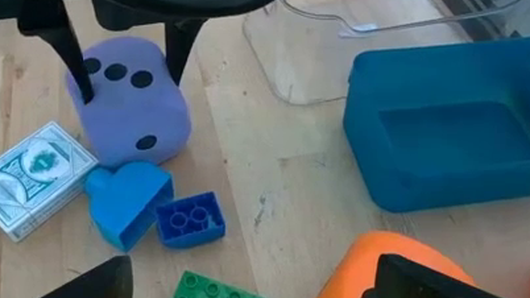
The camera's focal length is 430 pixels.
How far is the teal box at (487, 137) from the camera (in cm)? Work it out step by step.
True size ≈ 13.7 cm
Endpoints: (479, 42), (493, 201)
Apparent size = √((493 − 479)² + (201 − 42)²) = 160 px
Depth = focal length × true size / apparent size = 430 × 13.7 / 160 = 36.8 cm
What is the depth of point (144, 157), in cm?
34.1
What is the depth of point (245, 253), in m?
0.328
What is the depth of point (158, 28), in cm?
46.6
